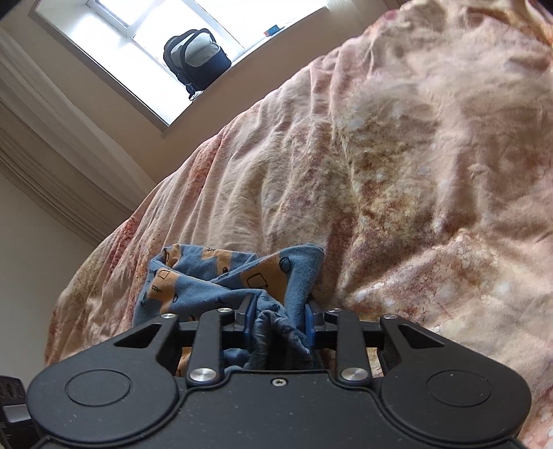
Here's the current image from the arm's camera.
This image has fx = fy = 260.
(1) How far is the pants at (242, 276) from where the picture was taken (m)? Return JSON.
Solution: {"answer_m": 0.16}
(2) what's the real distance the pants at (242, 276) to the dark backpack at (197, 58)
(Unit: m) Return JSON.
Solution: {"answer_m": 1.65}
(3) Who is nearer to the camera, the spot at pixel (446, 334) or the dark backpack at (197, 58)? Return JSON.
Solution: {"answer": "spot at pixel (446, 334)"}
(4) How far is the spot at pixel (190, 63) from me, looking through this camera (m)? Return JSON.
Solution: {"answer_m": 1.27}
